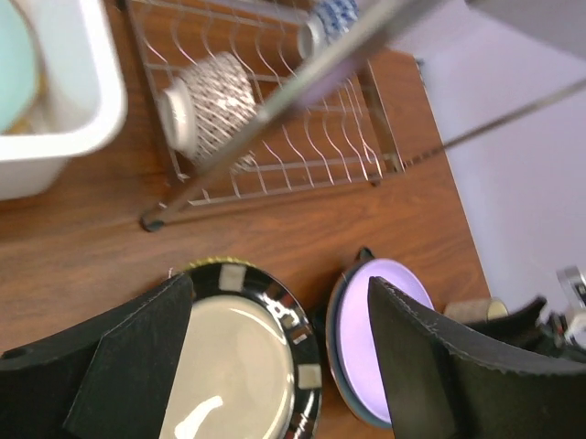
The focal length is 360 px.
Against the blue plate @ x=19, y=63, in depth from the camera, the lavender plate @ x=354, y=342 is farther.
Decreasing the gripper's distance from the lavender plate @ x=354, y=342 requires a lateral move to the right.
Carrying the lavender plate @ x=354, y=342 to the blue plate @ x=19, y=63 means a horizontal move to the left in the frame.
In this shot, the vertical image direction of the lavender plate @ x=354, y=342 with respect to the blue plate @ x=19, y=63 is down.
